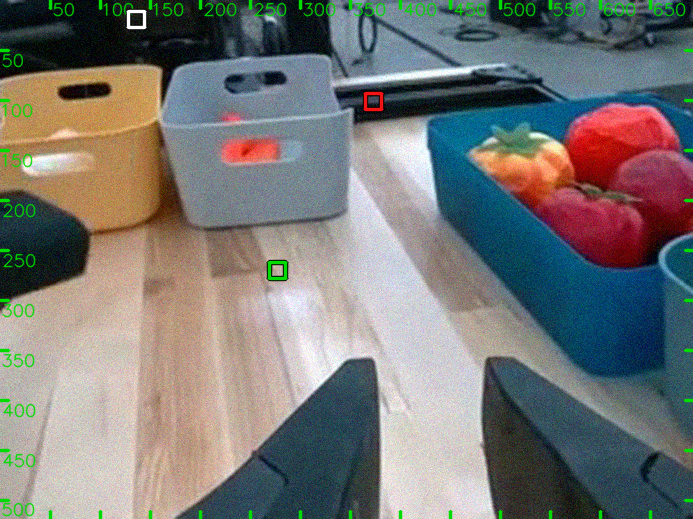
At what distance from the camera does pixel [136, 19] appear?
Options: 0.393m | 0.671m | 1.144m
0.671m
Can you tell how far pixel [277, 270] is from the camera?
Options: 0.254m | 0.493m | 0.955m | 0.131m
0.493m
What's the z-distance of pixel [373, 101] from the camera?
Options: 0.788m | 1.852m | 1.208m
0.788m
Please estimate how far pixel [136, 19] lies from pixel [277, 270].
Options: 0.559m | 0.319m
0.319m
